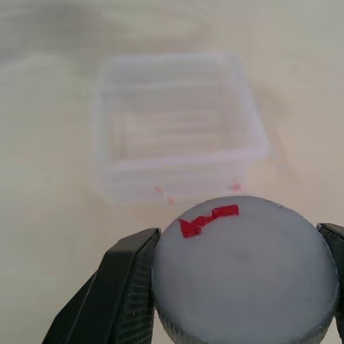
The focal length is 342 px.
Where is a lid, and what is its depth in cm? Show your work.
Pixel: (245, 281)
Edges: (151, 278), (337, 291)
Apparent size = √((337 - 151)² + (291 - 278)²) = 186 px
Real size ≈ 4.6 cm
Distance from the camera = focal length · real size / apparent size = 342 · 4.6 / 186 = 8.5 cm
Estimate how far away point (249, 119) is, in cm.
25.8
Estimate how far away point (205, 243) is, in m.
0.089
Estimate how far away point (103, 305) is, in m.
0.064
